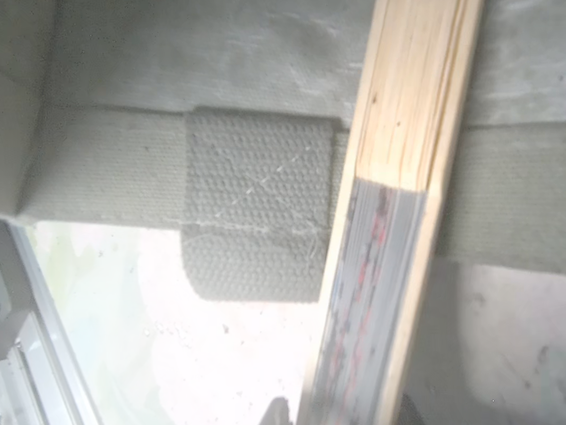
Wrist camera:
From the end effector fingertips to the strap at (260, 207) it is 5.4 cm.
